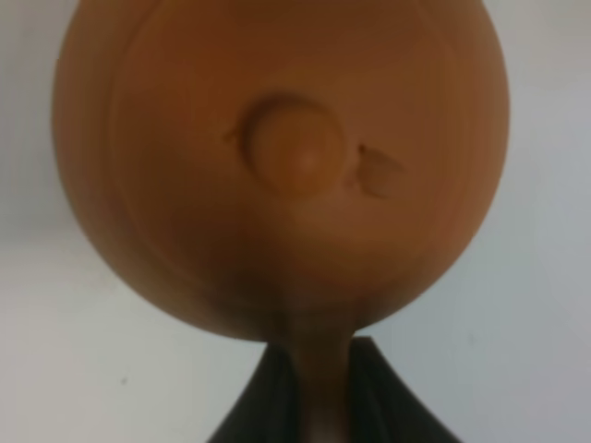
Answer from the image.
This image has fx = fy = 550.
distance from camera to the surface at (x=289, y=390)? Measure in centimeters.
Roughly 9.6 cm.
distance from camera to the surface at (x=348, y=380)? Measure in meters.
It's roughly 0.103 m from the lens.
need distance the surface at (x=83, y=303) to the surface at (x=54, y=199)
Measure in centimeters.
Looks like 5.3 cm.
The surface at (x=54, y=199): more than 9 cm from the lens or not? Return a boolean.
True
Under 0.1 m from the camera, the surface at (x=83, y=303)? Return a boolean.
False
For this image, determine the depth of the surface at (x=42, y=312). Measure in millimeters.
Estimated at 196 mm.
